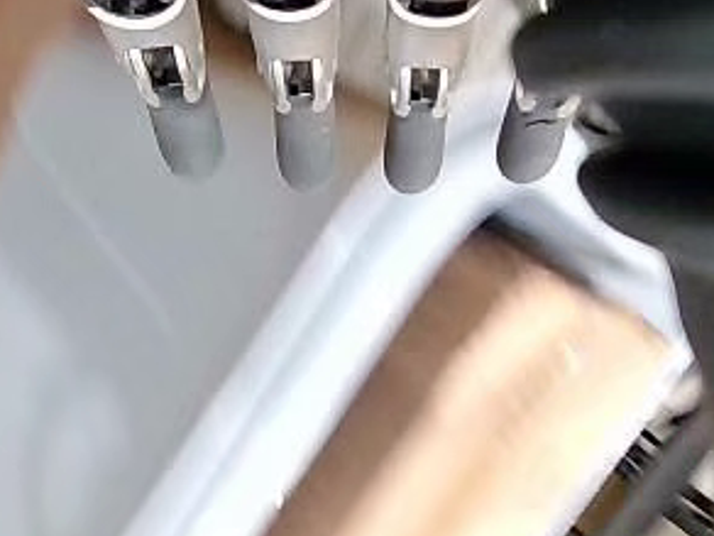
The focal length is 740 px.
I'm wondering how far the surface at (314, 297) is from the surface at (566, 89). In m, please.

0.136 meters.

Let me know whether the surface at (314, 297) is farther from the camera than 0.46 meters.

Nope.

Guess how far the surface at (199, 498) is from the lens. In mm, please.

203 millimeters.

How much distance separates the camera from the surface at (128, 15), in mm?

120 millimeters.

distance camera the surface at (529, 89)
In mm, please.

74 millimeters.

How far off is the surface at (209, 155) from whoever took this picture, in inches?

6.7 inches.

